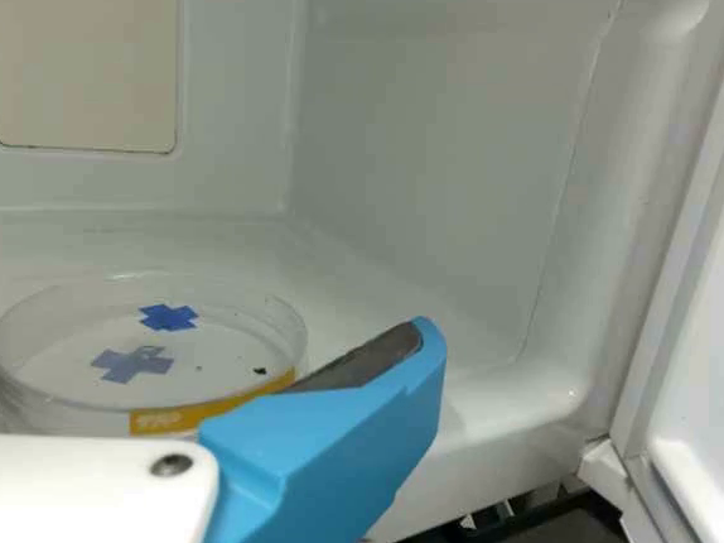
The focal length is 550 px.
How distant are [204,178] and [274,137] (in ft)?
0.185

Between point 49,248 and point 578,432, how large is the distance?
0.889 ft

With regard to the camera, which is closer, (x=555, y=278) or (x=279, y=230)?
(x=555, y=278)

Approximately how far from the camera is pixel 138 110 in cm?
33.8

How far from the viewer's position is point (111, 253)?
0.985 ft

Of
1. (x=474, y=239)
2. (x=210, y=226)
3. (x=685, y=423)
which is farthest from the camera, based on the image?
(x=210, y=226)

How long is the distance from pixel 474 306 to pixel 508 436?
69 millimetres

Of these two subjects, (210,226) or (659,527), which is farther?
(210,226)

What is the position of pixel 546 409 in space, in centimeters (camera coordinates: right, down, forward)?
(6.8, 5.1, 20.6)

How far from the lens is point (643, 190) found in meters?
0.181

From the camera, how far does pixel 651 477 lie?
18.2cm

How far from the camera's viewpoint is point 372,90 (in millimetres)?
308

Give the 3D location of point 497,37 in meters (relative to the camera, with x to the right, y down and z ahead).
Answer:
(0.056, -0.097, 0.230)

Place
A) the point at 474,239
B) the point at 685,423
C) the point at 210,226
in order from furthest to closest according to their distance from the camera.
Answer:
the point at 210,226
the point at 474,239
the point at 685,423

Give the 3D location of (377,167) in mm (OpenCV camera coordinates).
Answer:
(9, -59, 310)

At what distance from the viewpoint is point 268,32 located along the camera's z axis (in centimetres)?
35.8

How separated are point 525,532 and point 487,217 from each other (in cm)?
12.7

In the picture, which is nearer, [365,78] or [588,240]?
[588,240]

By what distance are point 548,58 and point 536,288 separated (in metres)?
0.088

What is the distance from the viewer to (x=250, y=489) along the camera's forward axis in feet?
0.227

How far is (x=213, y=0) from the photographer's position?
0.337m

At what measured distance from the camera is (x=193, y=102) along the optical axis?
0.353 meters
